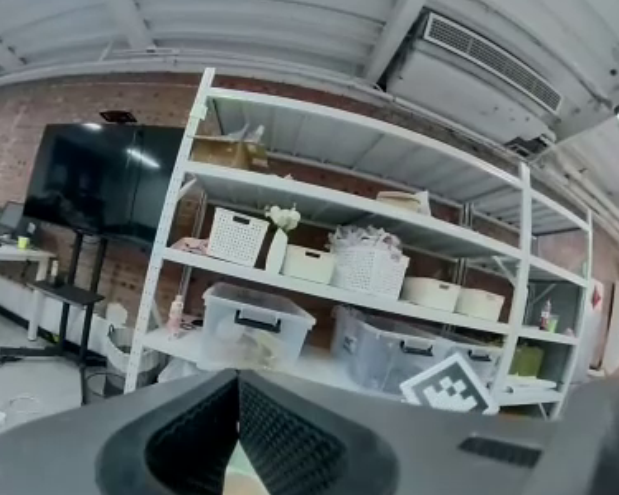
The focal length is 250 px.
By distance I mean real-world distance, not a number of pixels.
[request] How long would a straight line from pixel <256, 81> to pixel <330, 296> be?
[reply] 180.2 centimeters
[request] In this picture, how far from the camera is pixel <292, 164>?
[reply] 179.2 centimeters
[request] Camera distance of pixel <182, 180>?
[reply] 101.8 centimeters
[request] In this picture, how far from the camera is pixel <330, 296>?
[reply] 112.6 centimeters
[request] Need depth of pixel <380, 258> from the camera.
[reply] 117.4 centimeters
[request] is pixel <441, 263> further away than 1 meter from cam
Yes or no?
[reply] yes
